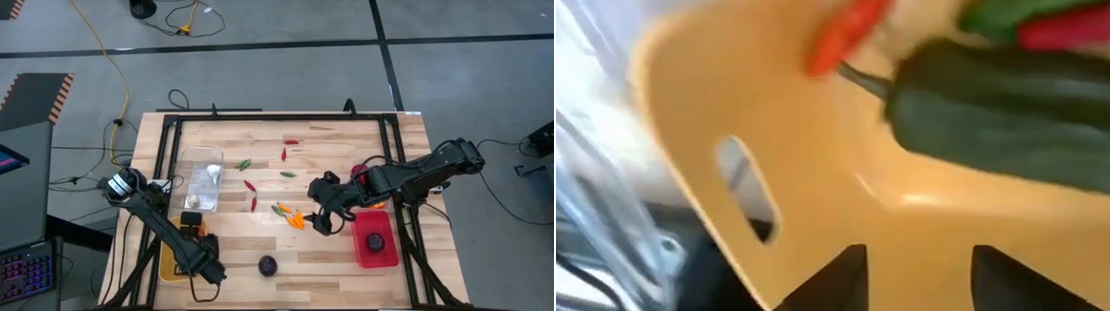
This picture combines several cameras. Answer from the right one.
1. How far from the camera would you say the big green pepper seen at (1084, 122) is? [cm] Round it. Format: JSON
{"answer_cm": 14}
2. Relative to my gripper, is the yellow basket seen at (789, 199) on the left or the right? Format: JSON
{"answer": "left"}
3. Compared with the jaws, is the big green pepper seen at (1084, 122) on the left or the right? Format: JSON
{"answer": "right"}
